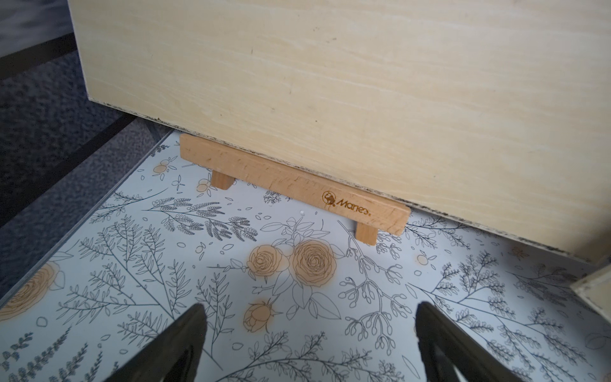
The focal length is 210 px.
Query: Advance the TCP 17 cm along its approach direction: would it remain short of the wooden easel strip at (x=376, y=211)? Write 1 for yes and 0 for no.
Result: 0
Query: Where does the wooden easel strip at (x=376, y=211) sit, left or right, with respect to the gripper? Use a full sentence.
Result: Aligning the TCP with the wooden easel strip at (x=376, y=211) requires a shift to the right.
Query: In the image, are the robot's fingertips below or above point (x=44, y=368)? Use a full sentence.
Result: In the image, the robot's fingertips are above point (x=44, y=368).
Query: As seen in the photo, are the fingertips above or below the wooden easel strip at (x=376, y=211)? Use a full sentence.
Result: In the photo, the fingertips are below the wooden easel strip at (x=376, y=211).
